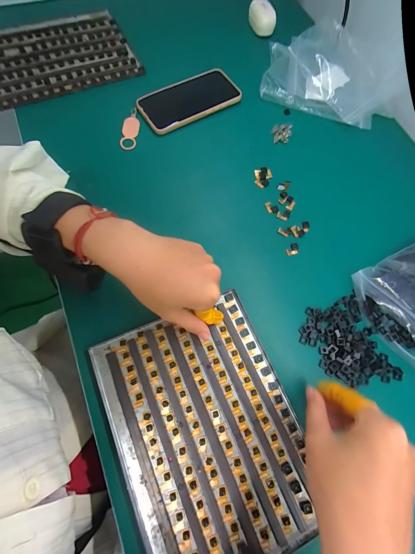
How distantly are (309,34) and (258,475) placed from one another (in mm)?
659

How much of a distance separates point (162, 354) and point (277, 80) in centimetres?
49.0

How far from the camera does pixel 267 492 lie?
24.8 cm

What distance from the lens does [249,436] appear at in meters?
0.262

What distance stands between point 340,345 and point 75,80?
548 mm

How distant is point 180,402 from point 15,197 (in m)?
0.248

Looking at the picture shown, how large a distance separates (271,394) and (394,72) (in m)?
0.563

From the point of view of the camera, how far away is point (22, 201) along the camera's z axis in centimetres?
21.1

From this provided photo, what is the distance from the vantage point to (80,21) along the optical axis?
0.445 m

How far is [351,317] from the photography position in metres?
0.310

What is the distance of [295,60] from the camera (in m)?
0.447

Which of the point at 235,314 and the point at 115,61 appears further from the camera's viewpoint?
the point at 115,61

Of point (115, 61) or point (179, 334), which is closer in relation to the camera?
point (179, 334)

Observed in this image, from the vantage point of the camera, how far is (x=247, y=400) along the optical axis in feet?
0.896

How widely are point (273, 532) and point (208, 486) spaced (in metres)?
0.072

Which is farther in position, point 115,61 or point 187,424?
point 115,61

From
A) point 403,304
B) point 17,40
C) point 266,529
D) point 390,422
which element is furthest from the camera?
point 17,40

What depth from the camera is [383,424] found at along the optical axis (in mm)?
180

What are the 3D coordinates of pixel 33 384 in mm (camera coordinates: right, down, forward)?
(-172, 107, 248)

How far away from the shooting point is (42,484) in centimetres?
17.4

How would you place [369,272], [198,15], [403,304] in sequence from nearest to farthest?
[403,304]
[369,272]
[198,15]

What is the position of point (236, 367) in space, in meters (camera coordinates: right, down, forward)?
(0.033, 0.103, 0.284)

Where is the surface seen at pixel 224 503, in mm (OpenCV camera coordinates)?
(17, 219, 243)
